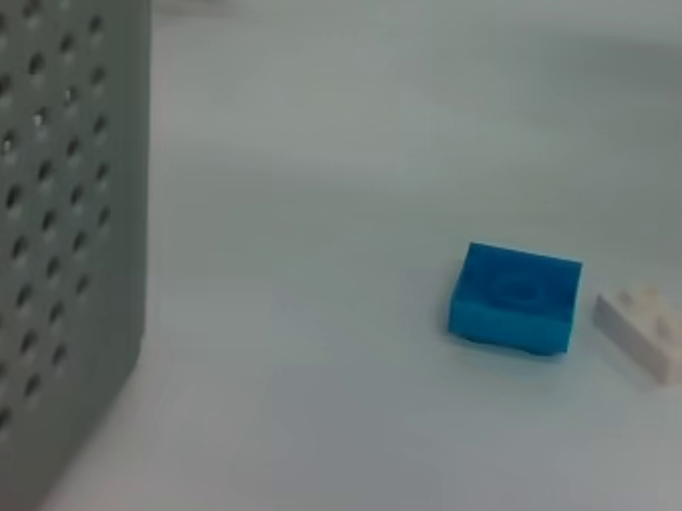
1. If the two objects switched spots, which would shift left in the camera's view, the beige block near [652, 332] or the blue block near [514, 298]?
the beige block
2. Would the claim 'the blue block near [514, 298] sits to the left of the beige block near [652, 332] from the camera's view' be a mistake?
no
